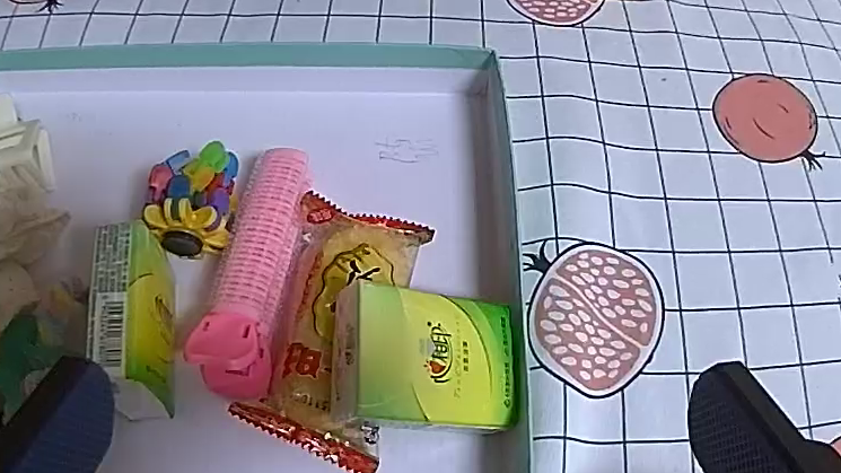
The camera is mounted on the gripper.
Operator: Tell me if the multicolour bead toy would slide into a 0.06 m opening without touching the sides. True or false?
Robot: true
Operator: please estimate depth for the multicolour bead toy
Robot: 0.273 m
